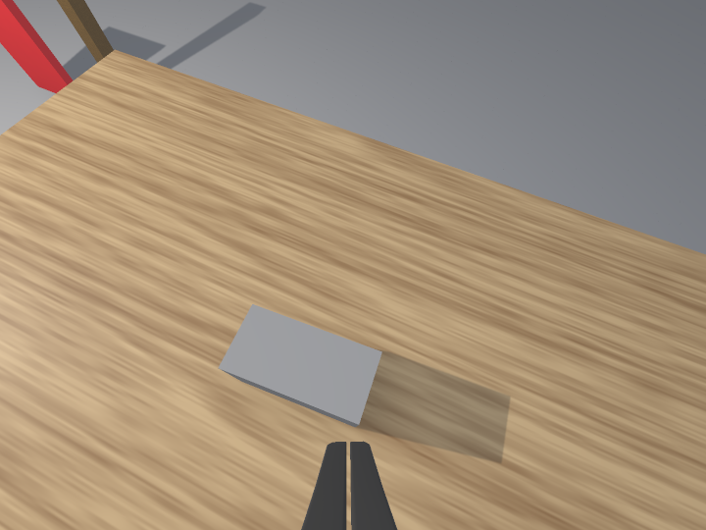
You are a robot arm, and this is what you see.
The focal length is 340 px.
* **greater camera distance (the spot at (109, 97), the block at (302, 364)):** spot at (109, 97)
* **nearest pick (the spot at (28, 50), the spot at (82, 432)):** spot at (82, 432)
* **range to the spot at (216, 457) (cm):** 25
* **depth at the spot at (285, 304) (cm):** 30
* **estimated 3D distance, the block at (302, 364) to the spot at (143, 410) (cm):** 14
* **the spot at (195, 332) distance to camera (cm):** 29
